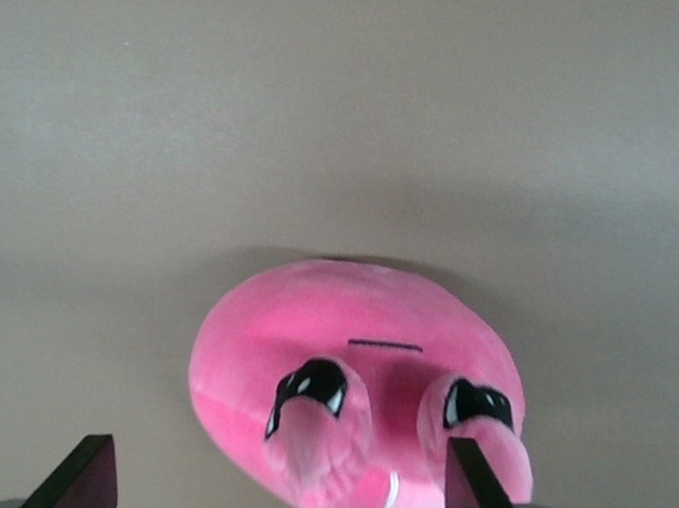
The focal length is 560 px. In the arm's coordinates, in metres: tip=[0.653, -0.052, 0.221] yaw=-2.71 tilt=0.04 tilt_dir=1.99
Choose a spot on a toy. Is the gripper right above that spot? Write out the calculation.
Toy: pixel (338, 374)
Where the gripper would land: (288, 406)
Offset right in the image ≈ 0.019 m
Offset up in the image ≈ 0.009 m
Image right, in the arm's axes = (cos(yaw), sin(yaw)) = (cos(-2.71), sin(-2.71)) = (-0.908, -0.418)
Image up, in the arm's axes = (-sin(yaw), cos(yaw)) = (0.418, -0.908)
Move = offset right · image right + offset up · image up = 0.019 · (-0.908, -0.418) + 0.009 · (0.418, -0.908) = (-0.013, -0.016) m
Target = tip + move = (0.653, -0.052) + (-0.013, -0.016) = (0.640, -0.068) m
Distance to move = √((-0.013)² + (-0.016)²) = 0.021 m
Lined up (within 0.02 m)? 0.021 ≥ 0.02, so no
